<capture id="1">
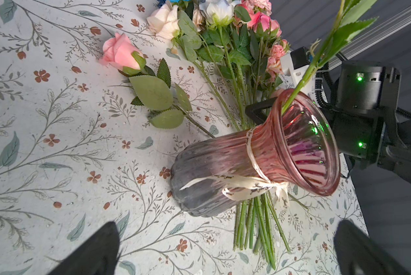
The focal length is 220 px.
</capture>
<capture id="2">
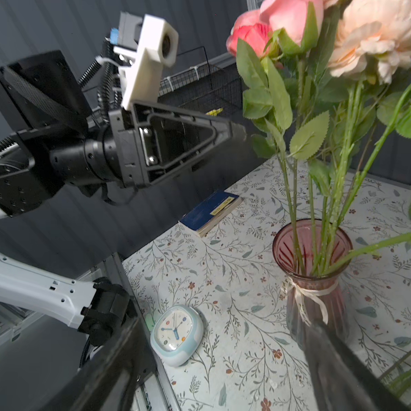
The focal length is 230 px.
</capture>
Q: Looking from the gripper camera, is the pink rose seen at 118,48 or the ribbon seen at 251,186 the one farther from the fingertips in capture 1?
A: the pink rose
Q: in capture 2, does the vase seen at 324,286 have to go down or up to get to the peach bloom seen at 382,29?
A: up
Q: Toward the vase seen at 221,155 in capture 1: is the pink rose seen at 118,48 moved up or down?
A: down
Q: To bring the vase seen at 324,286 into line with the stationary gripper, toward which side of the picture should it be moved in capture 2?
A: left
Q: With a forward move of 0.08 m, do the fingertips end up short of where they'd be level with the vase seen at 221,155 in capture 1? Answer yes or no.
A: yes
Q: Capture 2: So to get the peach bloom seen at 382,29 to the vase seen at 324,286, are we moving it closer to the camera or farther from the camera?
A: farther
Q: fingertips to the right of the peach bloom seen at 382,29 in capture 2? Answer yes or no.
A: no
